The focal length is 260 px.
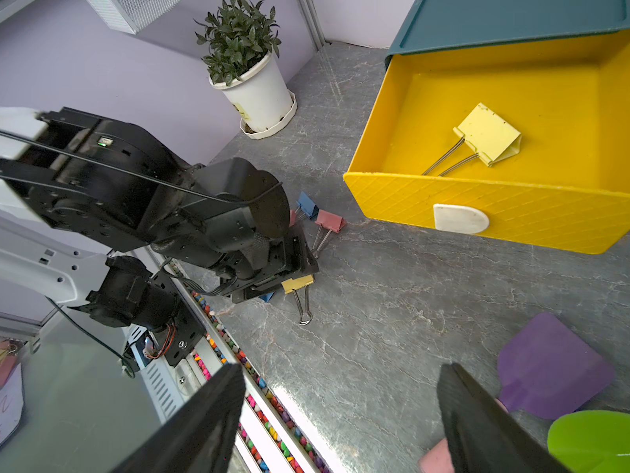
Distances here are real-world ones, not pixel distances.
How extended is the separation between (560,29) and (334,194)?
35.6 centimetres

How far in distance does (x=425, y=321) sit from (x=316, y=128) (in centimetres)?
45.8

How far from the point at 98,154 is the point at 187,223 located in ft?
0.251

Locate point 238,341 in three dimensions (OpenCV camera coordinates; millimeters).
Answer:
(-116, 152, 428)

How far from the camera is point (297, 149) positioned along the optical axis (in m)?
0.602

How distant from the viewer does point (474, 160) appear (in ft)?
0.754

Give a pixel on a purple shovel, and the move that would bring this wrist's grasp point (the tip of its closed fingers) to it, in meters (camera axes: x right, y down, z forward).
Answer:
[551,364], offset (0.232, 0.073, 0.155)

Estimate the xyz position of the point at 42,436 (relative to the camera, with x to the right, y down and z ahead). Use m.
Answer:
(-0.453, 0.313, 0.496)

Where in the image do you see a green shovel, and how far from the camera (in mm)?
(621, 442), 212 mm

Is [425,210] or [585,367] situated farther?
[585,367]

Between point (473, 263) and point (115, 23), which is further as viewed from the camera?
point (115, 23)

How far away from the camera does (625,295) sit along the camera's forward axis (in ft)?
0.856

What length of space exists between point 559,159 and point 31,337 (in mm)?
963

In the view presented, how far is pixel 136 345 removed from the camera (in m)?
0.508

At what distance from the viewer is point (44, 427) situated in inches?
19.82

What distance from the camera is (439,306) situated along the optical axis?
1.090 ft

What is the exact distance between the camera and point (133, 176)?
21.4 centimetres

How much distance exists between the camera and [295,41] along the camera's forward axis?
0.751m

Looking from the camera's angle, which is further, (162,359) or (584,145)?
(162,359)
